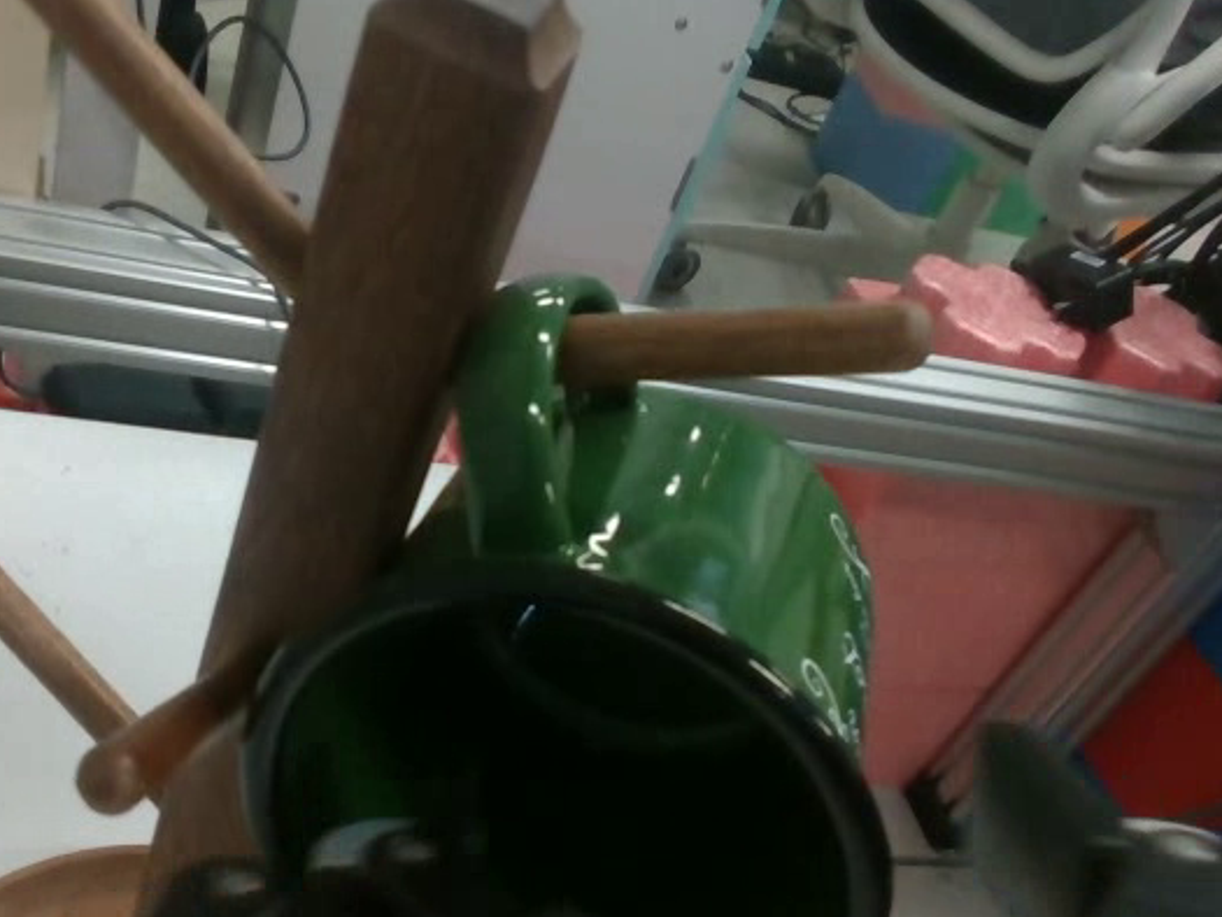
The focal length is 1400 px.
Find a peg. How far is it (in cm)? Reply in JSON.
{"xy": [746, 340], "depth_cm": 18.5}
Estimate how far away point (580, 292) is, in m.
0.205
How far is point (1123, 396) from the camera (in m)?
1.024
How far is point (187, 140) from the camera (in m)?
0.201
